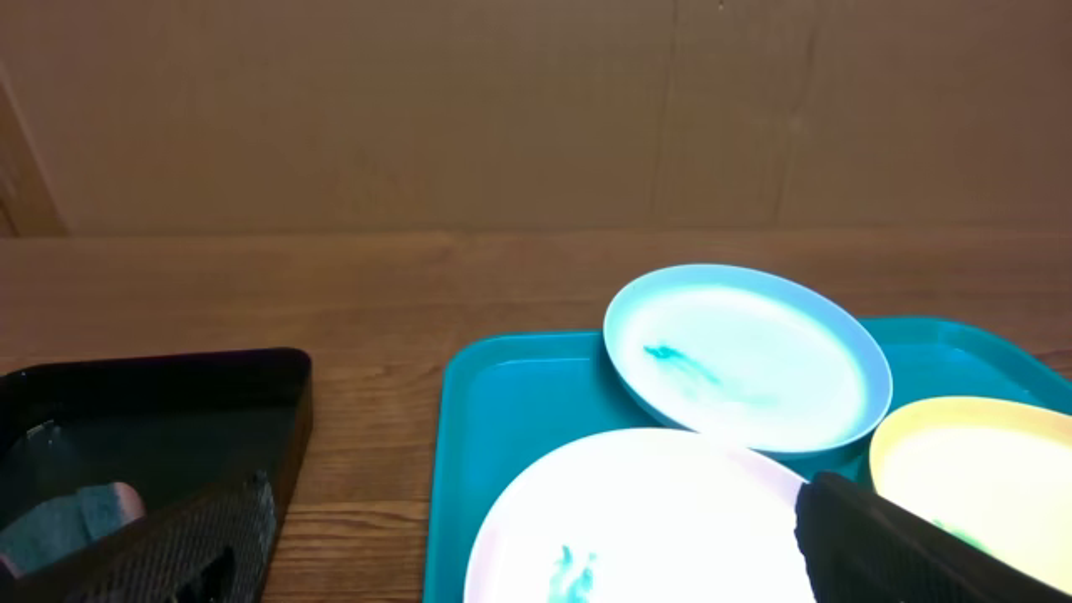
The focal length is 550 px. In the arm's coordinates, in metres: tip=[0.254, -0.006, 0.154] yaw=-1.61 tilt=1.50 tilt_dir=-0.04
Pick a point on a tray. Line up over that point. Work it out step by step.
Tray: at (533, 394)
Where the gripper would land: below the image
Error right in the image ~ 0.000 m
Error up in the image ~ 0.220 m
Image right, in the arm's axes = (cos(yaw), sin(yaw)) = (cos(-1.61), sin(-1.61)) = (-0.039, -0.999)
Image up, in the arm's axes = (-sin(yaw), cos(yaw)) = (0.999, -0.039)
Move = error right * image right + error up * image up = 0.000 * (-0.039, -0.999) + 0.220 * (0.999, -0.039) = (0.220, -0.009) m
Goal = tip + move = (0.254, -0.006) + (0.220, -0.009) = (0.474, -0.015) m
Length of the move = sqrt(0.220**2 + (-0.009)**2) = 0.220 m
Lined up to begin with (within 0.02 m)? 0.220 >= 0.02, so no
